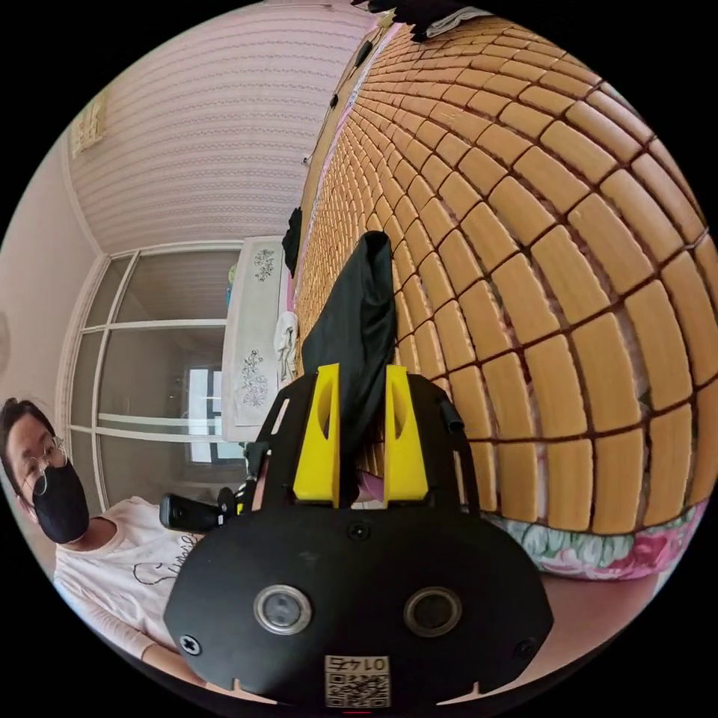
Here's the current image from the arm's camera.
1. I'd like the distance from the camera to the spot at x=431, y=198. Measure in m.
0.107 meters.
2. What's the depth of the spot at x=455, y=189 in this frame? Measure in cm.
8.7 centimeters.
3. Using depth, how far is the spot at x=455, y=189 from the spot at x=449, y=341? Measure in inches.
3.5 inches.
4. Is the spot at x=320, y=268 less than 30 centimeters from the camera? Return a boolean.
False
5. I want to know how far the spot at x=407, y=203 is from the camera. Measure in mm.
130 millimeters.
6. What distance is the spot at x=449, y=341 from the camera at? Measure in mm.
106 millimeters.
